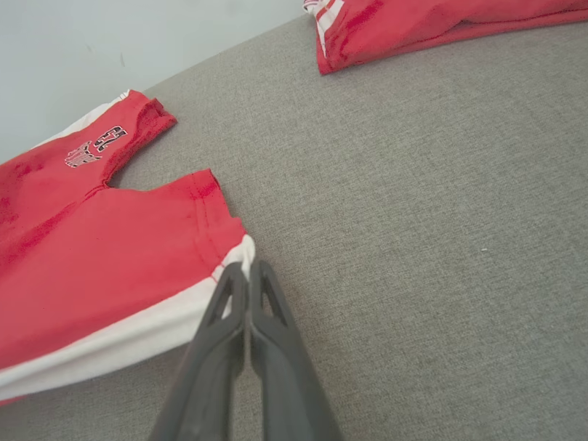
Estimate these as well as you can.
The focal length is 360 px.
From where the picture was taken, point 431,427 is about 140 mm away.
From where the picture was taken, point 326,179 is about 227 mm away.
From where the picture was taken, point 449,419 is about 140 mm away.
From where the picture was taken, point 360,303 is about 174 mm away.
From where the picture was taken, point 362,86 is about 278 mm away.
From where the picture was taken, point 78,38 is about 524 mm away.
